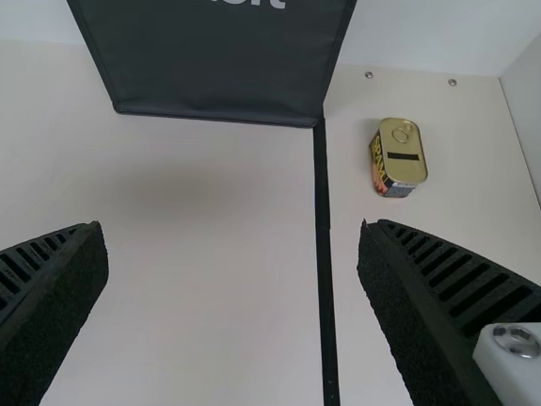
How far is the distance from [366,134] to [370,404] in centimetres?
35.4

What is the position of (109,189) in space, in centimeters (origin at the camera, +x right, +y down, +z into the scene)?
(-20.7, -1.7, 46.8)

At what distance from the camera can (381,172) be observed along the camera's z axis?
0.480 m

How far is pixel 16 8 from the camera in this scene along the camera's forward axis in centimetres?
51.8

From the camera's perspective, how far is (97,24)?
394 millimetres

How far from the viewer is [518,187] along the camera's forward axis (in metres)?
0.533

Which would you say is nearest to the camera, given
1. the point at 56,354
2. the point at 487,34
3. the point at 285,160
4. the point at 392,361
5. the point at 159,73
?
the point at 56,354

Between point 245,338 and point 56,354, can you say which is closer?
point 56,354

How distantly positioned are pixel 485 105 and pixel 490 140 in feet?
0.230

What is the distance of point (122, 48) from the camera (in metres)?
0.424

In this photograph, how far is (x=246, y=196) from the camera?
484 mm

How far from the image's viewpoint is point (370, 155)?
20.90 inches

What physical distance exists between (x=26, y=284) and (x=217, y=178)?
41.4 cm

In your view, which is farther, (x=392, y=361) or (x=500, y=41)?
(x=500, y=41)

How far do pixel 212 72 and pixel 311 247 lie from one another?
25.0 centimetres

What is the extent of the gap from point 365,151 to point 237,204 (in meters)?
0.202

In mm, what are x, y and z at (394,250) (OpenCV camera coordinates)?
(33, 12, 98)

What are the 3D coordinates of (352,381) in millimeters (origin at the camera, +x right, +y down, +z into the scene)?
(89, 193, 399)

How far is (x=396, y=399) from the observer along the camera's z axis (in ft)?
1.297

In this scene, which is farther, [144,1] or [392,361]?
[392,361]

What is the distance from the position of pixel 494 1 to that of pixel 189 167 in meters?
0.471

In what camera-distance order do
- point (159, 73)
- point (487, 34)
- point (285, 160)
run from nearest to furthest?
point (159, 73), point (285, 160), point (487, 34)

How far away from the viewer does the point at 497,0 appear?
20.04 inches
